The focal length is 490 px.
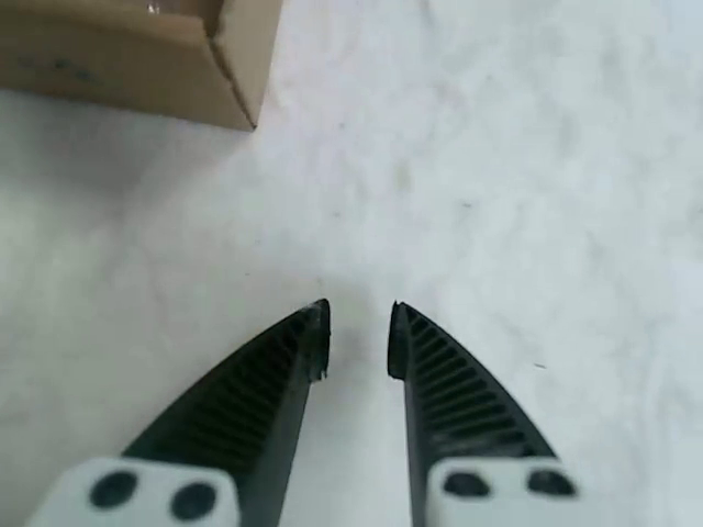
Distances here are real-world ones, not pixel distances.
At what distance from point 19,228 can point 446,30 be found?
167 millimetres

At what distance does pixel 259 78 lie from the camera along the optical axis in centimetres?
16.4

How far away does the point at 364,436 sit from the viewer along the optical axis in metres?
0.173

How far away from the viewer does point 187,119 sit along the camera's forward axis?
0.172 meters

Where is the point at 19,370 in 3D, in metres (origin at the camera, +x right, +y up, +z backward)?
(-0.110, -0.035, -0.160)

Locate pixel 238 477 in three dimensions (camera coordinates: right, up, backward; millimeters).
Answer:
(-20, -35, -83)

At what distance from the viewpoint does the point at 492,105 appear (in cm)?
18.8

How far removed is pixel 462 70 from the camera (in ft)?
0.618

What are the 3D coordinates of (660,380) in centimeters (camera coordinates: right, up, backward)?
(11.0, -4.3, -18.2)

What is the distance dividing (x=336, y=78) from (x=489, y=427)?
13.8 centimetres

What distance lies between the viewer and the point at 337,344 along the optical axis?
0.566ft

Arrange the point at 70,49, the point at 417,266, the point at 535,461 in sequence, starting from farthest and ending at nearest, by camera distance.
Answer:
the point at 417,266 → the point at 70,49 → the point at 535,461

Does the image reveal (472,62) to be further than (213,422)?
Yes

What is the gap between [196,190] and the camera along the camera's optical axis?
0.568 feet

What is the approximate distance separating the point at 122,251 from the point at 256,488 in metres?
0.113

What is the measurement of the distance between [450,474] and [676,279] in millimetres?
153

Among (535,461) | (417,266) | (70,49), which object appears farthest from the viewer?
(417,266)

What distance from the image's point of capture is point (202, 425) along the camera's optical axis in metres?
0.094

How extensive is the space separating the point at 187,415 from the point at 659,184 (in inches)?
7.28

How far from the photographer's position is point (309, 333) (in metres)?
0.127

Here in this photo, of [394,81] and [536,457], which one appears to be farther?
[394,81]

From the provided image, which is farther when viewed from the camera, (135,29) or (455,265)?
(455,265)

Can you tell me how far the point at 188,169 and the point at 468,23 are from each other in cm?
11.9
